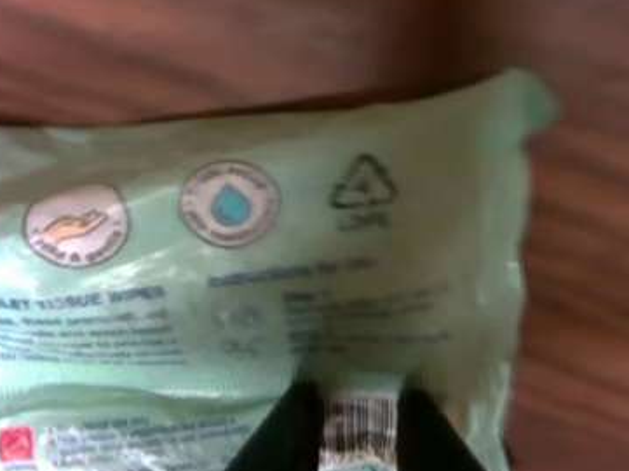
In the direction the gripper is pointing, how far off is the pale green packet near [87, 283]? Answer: Roughly 0.3 in
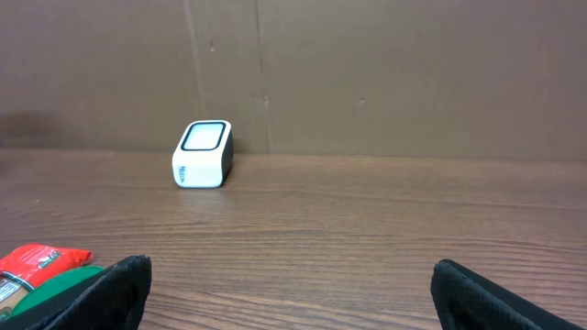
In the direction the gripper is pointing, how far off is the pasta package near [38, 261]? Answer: Roughly 6.9 in
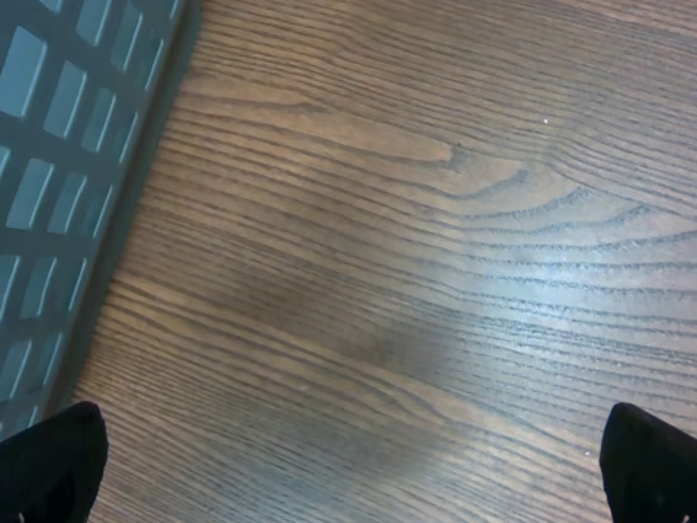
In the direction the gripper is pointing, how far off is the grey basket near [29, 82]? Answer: Roughly 3.6 in
